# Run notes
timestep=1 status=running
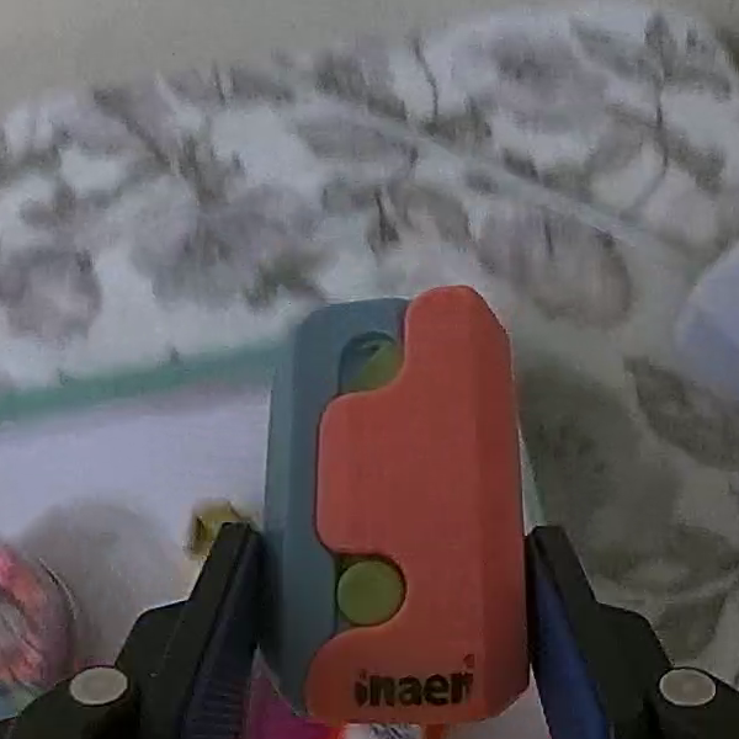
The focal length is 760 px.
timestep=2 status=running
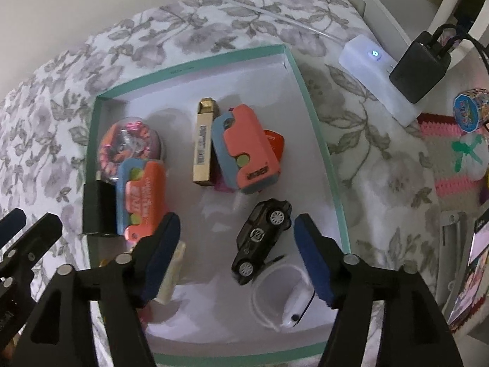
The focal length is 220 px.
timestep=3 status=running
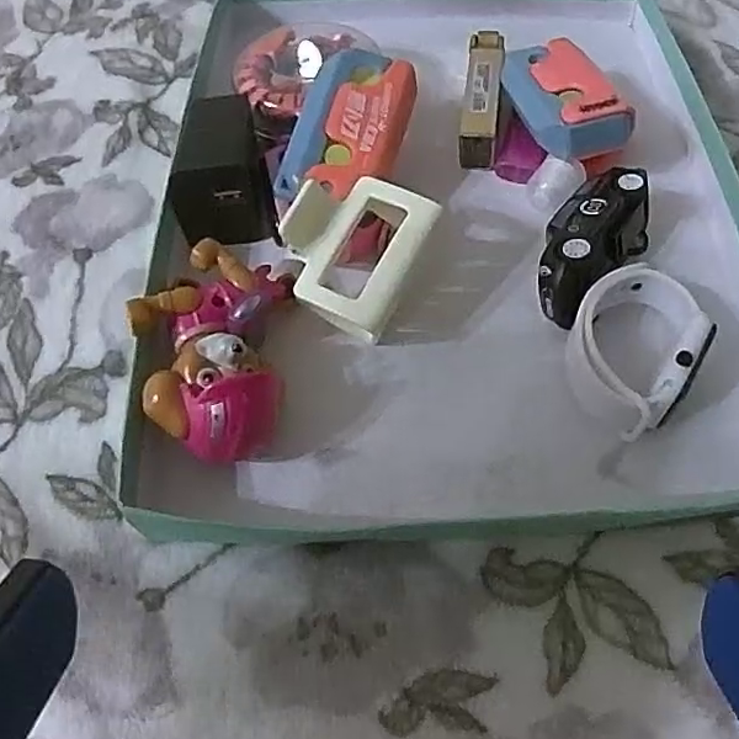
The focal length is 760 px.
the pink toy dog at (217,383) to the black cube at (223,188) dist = 9.0 cm
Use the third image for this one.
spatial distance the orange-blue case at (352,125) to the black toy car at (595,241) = 10.0 cm
